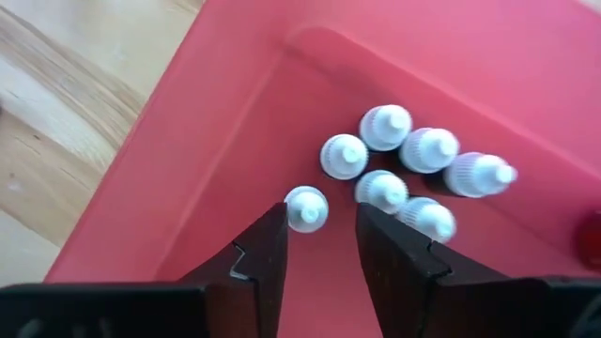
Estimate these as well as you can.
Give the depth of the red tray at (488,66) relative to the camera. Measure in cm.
approximately 15.3 cm
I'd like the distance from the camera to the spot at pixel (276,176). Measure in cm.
approximately 15.3 cm
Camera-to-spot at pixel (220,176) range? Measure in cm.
approximately 15.3 cm
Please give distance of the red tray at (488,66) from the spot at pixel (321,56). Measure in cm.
approximately 8.5 cm
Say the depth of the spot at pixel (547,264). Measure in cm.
approximately 15.0 cm
